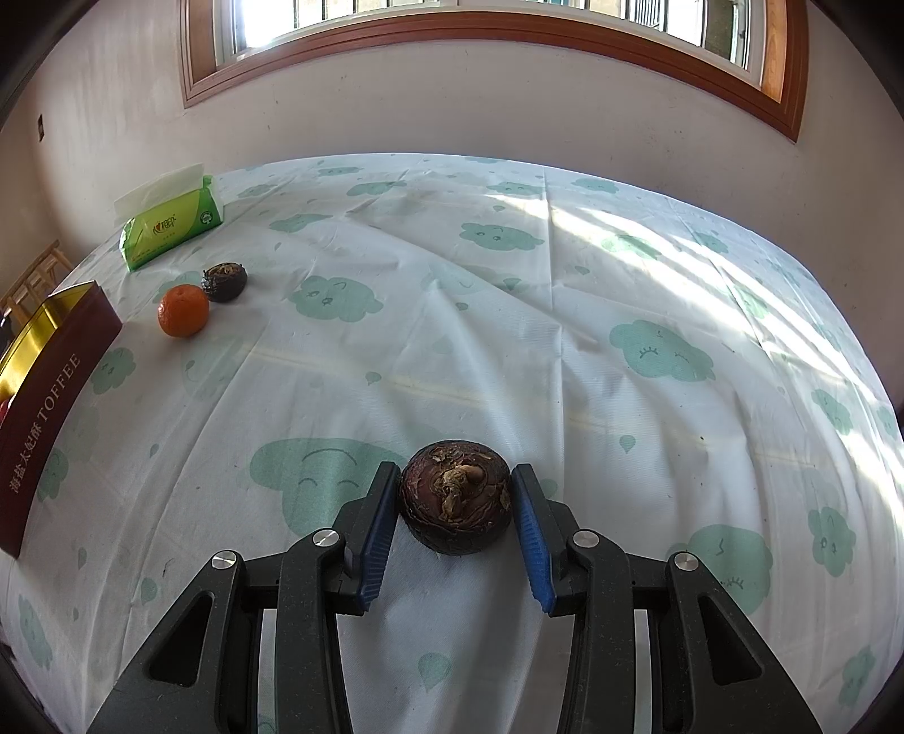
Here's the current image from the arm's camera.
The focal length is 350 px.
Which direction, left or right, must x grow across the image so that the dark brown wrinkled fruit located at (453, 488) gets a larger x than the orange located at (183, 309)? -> Right
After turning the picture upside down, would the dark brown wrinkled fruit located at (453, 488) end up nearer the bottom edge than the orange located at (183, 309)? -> No
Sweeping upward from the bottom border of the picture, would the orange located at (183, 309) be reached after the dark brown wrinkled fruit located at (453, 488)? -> Yes
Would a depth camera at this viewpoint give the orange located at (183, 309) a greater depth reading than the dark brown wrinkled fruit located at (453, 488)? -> Yes
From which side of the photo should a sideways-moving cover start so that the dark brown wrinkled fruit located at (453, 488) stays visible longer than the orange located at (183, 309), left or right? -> Left
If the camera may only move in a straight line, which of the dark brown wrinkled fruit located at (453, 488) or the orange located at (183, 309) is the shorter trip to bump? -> The dark brown wrinkled fruit
